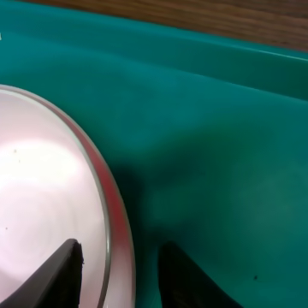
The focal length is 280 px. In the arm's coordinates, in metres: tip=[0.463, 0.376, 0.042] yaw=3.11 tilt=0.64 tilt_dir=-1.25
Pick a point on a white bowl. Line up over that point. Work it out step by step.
White bowl: at (3, 205)
Going straight down, the gripper lands at: (128, 247)
Error right in the image ≈ -0.074 m
Error up in the image ≈ 0.015 m
Image right, in the arm's axes = (cos(yaw), sin(yaw)) = (cos(3.11), sin(3.11)) = (-1.000, 0.032)
Image up, in the arm's axes = (-sin(yaw), cos(yaw)) = (-0.032, -1.000)
Move = error right × image right + error up × image up = -0.074 × (-1.000, 0.032) + 0.015 × (-0.032, -1.000) = (0.074, -0.017) m
New position = tip + move = (0.463, 0.376) + (0.074, -0.017) = (0.537, 0.359) m
Length of the move = √(0.074² + (-0.017)²) = 0.076 m
Lined up already (within 0.02 m)? 0.076 ≥ 0.02, so no
